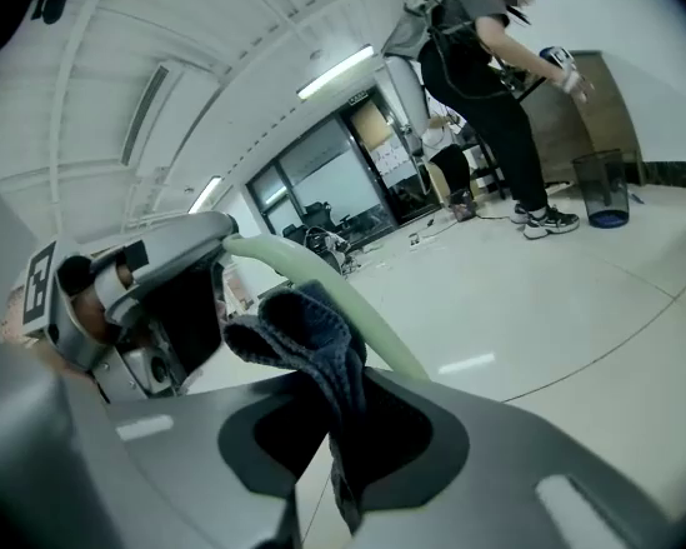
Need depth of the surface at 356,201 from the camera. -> 338cm
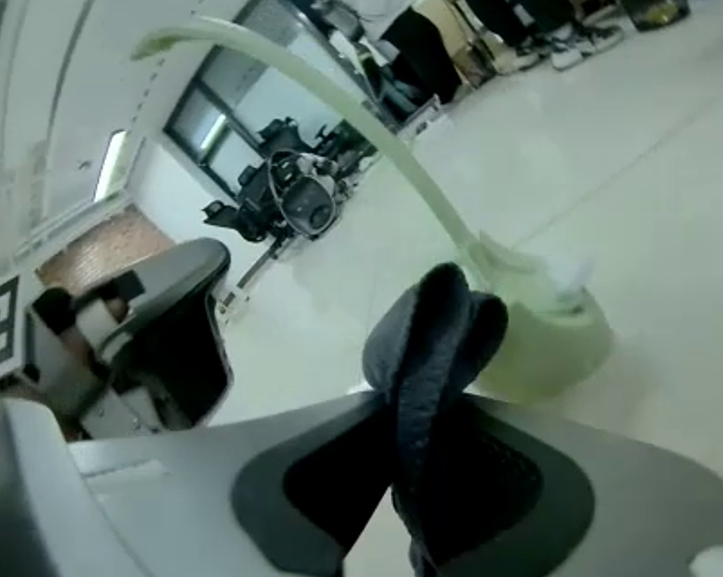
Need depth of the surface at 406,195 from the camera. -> 80cm
